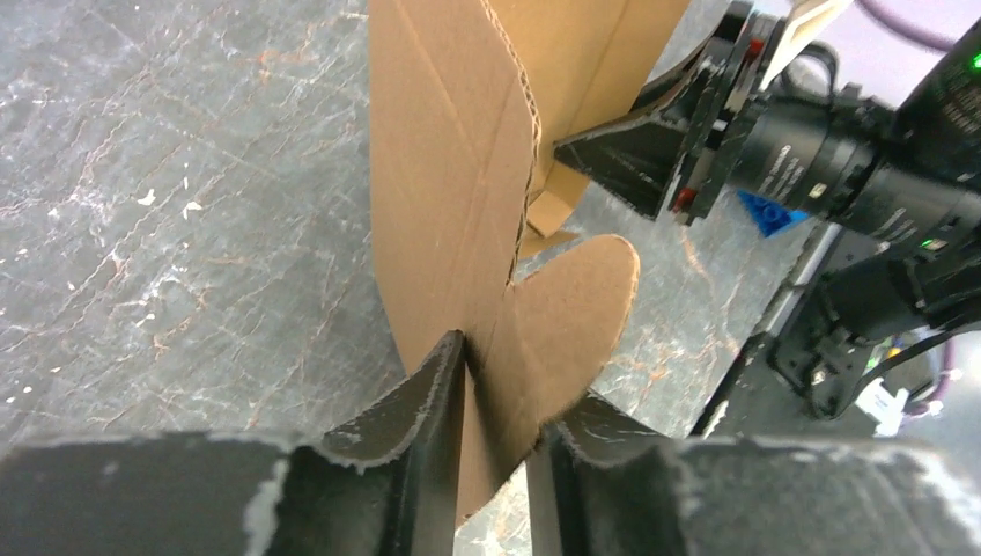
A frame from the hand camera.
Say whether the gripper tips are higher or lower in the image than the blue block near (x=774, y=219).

lower

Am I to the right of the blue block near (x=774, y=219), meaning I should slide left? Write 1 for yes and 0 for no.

0

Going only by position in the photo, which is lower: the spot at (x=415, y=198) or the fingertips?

the fingertips

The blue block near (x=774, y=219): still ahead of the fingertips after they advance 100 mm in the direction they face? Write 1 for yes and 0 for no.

1

